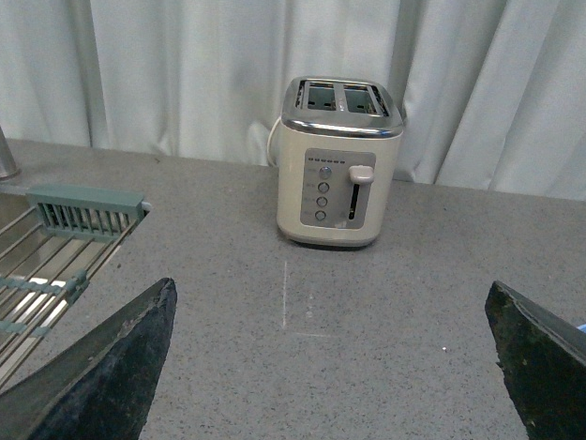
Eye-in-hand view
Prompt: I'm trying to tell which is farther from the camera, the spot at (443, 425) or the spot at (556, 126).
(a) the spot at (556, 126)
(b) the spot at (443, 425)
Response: a

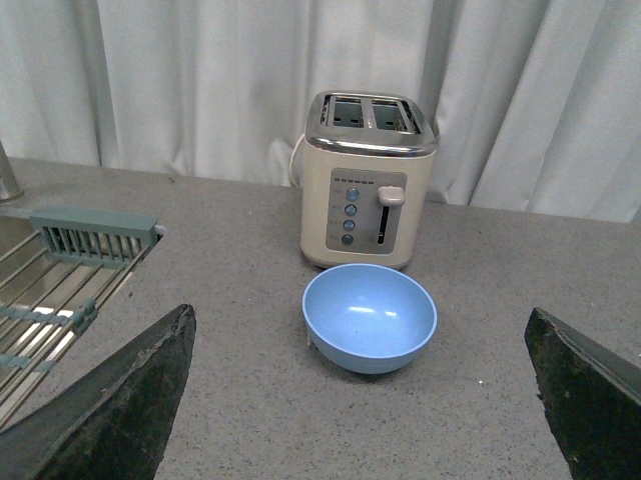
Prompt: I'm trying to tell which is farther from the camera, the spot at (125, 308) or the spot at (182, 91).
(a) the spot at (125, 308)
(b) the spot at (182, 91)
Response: b

